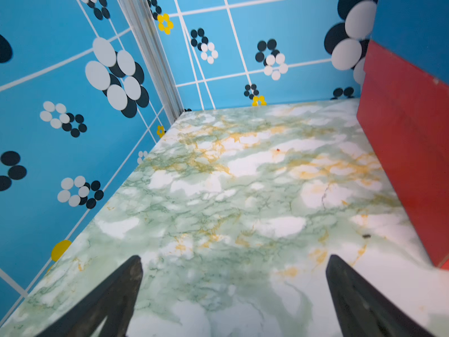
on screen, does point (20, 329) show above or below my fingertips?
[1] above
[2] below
[2] below

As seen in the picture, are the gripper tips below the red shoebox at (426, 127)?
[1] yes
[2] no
[1] yes

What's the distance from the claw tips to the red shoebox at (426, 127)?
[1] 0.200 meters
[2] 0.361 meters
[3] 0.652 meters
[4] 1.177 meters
[1] 0.200 meters

